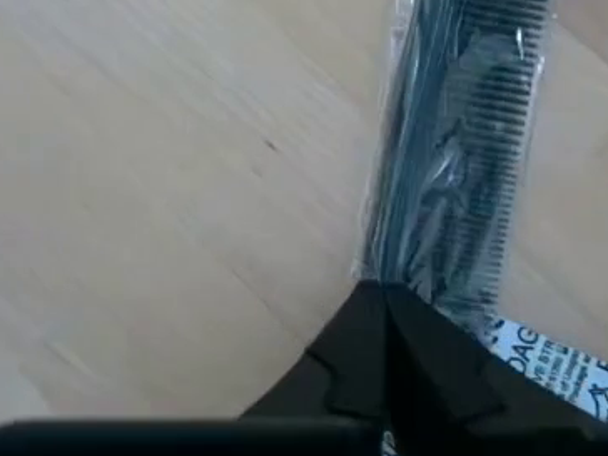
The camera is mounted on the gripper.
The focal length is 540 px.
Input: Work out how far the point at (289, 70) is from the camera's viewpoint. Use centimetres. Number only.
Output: 10.4
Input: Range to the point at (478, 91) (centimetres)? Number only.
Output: 10.2
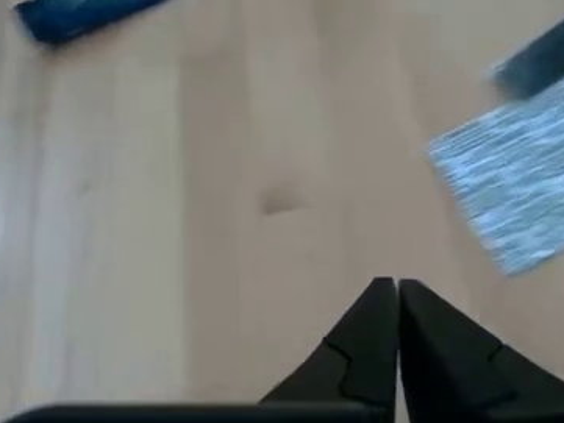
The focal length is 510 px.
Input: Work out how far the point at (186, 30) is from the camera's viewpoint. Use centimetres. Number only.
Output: 35.3
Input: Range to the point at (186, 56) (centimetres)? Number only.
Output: 34.3
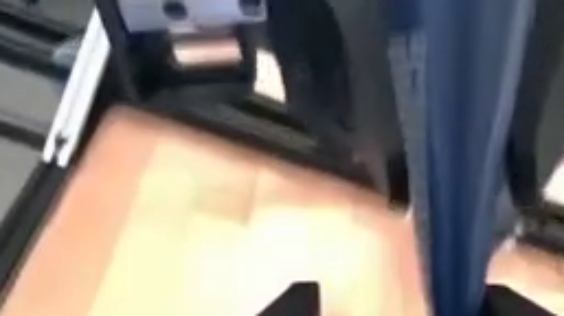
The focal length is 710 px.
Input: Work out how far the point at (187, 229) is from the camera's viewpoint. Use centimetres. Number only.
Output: 56.9
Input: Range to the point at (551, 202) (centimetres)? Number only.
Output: 77.5
